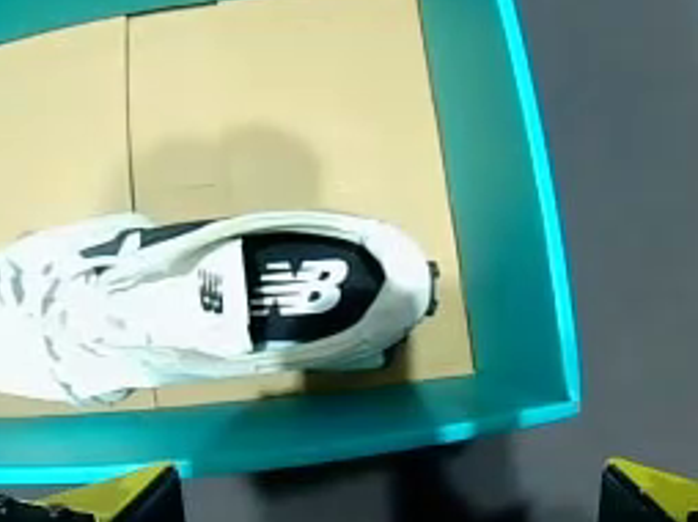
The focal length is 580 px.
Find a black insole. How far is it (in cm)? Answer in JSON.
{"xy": [309, 284], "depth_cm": 31.5}
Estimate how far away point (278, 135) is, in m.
0.373
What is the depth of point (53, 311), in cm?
26.7
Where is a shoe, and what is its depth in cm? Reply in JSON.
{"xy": [108, 306], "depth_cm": 26.5}
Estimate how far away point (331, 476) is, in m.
0.364
